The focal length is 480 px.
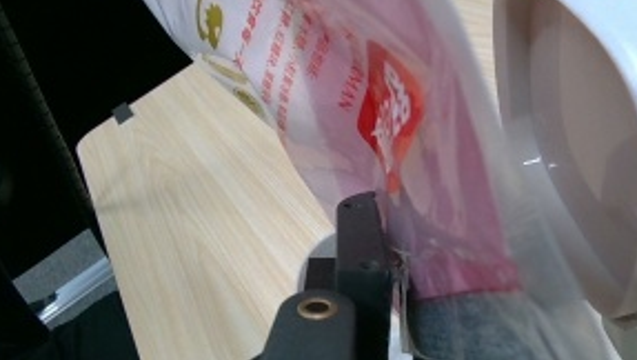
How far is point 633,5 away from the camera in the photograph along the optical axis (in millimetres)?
79

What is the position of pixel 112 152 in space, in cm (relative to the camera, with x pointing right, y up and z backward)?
(-22.1, 2.9, -53.4)

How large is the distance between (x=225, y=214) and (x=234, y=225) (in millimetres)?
17

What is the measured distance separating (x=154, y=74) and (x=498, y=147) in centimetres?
121.5

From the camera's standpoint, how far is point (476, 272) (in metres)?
0.07

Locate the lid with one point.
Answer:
[613,136]

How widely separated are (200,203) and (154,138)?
14.9 centimetres

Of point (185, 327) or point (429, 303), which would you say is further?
point (185, 327)

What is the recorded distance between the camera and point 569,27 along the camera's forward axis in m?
0.11

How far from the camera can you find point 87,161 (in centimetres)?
54.2

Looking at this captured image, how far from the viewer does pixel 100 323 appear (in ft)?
1.51

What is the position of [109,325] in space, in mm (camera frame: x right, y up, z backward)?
(-192, -135, -451)

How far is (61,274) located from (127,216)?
117.6cm

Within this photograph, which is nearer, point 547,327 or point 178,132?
point 547,327

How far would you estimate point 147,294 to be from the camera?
351 mm

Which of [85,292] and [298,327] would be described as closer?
[298,327]

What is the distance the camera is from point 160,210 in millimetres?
419

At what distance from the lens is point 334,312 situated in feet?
0.23
